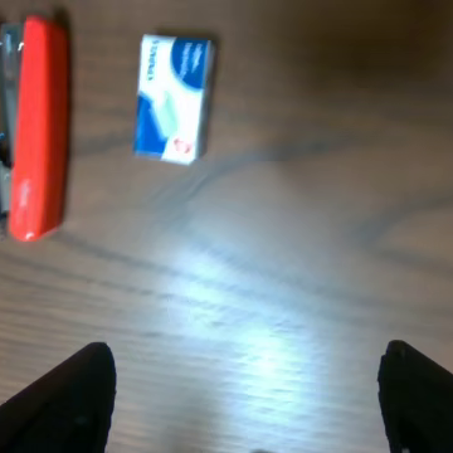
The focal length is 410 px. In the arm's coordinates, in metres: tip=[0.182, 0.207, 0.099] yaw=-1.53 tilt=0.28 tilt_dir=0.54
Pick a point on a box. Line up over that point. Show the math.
Box: at (176, 62)
Where the gripper would land: (275, 253)
Offset right in the image ~ -0.043 m
Offset up in the image ~ 0.089 m
Image right, in the arm's axes = (cos(yaw), sin(yaw)) = (cos(-1.53), sin(-1.53)) = (0.041, -0.999)
Image up, in the arm's axes = (-sin(yaw), cos(yaw)) = (0.999, 0.041)
Move = offset right * image right + offset up * image up = -0.043 * (0.041, -0.999) + 0.089 * (0.999, 0.041) = (0.087, 0.047) m
Goal = tip + move = (0.182, 0.207) + (0.087, 0.047) = (0.269, 0.254) m
Distance to move = sqrt(0.087**2 + 0.047**2) = 0.099 m
Lined up before the move (within 0.02 m)? 0.099 >= 0.02, so no
